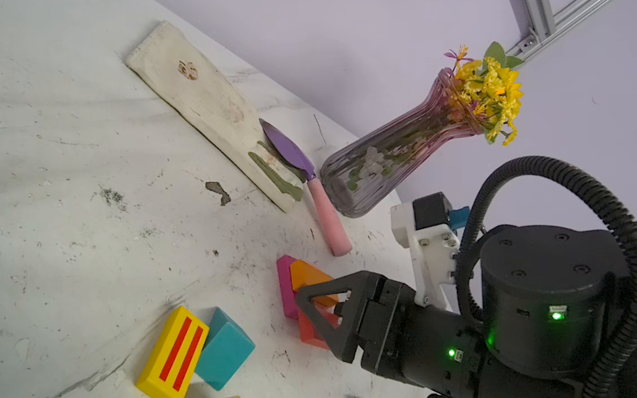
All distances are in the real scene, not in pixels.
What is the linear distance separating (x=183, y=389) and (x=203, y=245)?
0.128 m

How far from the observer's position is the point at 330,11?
0.639 meters

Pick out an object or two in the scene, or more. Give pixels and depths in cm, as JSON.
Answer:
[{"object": "magenta block", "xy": [287, 286], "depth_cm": 38.4}, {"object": "red block", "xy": [309, 334], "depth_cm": 34.3}]

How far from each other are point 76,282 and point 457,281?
0.252 meters

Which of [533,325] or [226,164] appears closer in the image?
[533,325]

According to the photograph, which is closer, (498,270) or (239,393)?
(498,270)

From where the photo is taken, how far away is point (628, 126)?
0.783 meters

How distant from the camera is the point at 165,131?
0.369 meters

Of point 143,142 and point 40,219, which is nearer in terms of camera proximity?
point 40,219

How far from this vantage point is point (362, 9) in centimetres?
66.3

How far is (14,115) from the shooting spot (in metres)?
0.247

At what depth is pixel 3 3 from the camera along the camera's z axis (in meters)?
0.291

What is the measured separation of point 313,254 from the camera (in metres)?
0.473

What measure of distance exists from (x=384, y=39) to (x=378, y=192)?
0.979ft

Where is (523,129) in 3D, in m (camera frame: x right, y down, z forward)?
(0.413, -0.129, 0.862)

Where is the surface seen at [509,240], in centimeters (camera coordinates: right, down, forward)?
(10.8, 2.4, 23.6)

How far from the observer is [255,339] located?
1.045ft

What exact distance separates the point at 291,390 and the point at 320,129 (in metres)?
0.488
